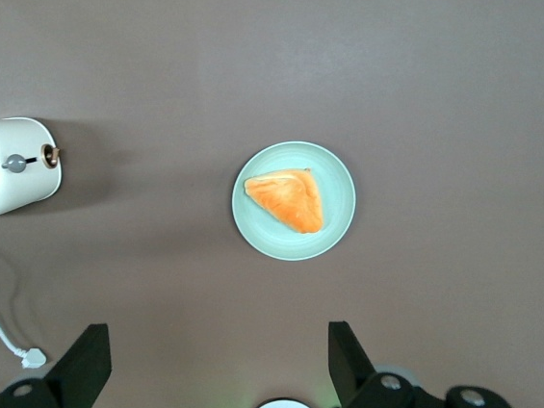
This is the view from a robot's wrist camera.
If you moved each item into the custom-cut foam slot meant for the other, which would refuse to go in, the pale green plate located at column 338, row 220 or the orange pastry located at column 288, row 198?
the pale green plate
In the camera's image, would moving the orange pastry located at column 288, row 198 straight to the left head it toward the toaster button located at column 15, row 163?
yes
Seen from the camera, which direction should I sweep my arm to get from the orange pastry located at column 288, row 198 over to the toaster button located at column 15, row 163: left or right?
left
If the pale green plate located at column 338, row 220 and the orange pastry located at column 288, row 198 were each packed in a box cut exactly to size, which box would the orange pastry located at column 288, row 198 go into, the smaller box or the bigger box?
the smaller box
